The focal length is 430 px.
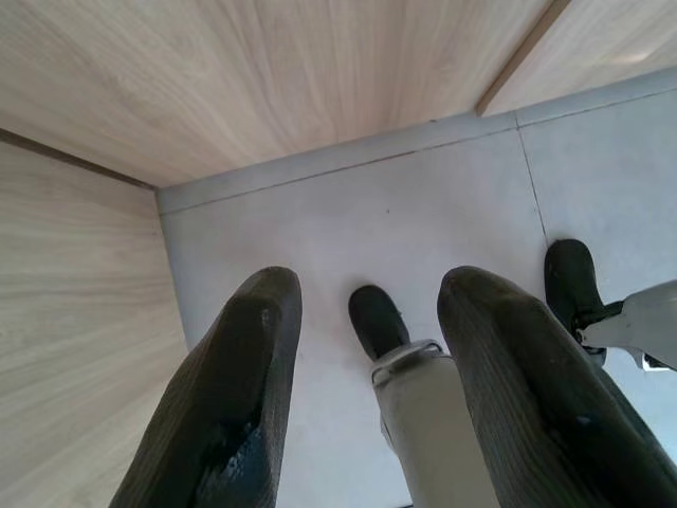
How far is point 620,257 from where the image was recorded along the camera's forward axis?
2.159ft

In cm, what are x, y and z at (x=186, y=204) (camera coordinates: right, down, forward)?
(-24.8, -7.6, 68.2)

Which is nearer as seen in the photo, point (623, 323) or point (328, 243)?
point (623, 323)

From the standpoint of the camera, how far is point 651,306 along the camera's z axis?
468 mm

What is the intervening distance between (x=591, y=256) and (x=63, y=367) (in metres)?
0.701

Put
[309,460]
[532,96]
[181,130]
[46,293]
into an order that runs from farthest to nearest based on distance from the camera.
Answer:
[309,460], [532,96], [181,130], [46,293]

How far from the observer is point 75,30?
27.7 cm

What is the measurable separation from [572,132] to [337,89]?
1.361ft

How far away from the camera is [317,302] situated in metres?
0.678

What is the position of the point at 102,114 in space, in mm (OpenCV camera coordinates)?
(-220, -126, 391)

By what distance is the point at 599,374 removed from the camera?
0.206 ft

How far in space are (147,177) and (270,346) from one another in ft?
1.964

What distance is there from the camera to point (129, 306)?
527 millimetres

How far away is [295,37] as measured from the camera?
344 millimetres

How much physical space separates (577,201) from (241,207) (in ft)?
1.713

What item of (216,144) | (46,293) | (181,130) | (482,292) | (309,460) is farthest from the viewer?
(309,460)

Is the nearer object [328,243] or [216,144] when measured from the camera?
[216,144]

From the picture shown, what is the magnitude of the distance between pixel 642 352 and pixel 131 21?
0.585 metres

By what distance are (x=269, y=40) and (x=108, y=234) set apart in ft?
1.051

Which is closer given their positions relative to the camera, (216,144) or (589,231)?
(216,144)

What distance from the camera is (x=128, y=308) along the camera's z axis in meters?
0.524

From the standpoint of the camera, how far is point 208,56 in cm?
33.9

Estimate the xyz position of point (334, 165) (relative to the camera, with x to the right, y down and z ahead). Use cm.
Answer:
(-1.2, -13.6, 67.3)
